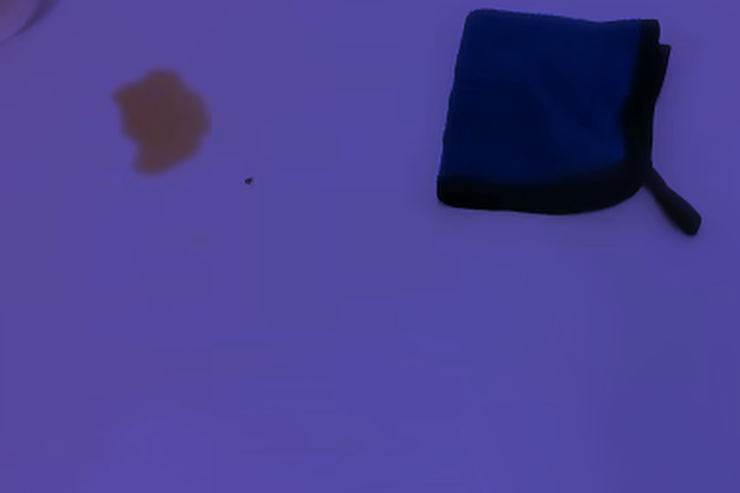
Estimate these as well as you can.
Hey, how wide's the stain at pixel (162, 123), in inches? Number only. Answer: 1.8
